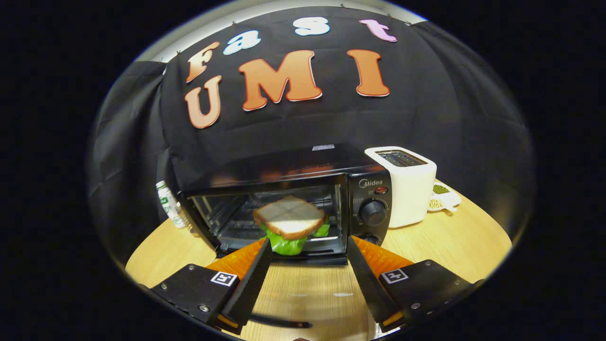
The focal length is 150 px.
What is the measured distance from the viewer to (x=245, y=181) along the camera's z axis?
0.175 m

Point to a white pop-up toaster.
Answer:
(402,187)

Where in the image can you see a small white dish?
[445, 198]

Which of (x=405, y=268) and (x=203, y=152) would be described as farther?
(x=203, y=152)

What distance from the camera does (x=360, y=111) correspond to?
56.5 centimetres

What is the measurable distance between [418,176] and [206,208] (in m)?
0.386

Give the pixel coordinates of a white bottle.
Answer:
(169, 204)

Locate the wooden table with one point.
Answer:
(454, 241)

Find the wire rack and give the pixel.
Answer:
(236, 222)

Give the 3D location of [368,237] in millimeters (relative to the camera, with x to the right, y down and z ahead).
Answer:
(81, 93, 183)

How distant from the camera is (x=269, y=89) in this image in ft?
1.818

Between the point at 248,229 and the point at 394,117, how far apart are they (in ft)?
2.313

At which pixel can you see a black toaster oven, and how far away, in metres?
(284, 166), 0.217 metres

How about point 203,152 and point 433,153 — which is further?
point 203,152

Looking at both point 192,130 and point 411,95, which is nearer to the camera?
point 411,95

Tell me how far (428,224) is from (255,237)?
1.185 ft

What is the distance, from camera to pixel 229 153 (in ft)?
2.235

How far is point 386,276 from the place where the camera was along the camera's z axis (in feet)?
0.200

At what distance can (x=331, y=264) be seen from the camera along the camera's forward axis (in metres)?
0.200

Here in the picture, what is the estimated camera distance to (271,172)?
0.638ft

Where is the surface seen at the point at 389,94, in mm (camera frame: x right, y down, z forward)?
(359, -414, 518)

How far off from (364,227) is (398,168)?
0.479 feet

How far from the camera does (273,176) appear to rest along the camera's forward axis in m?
0.178
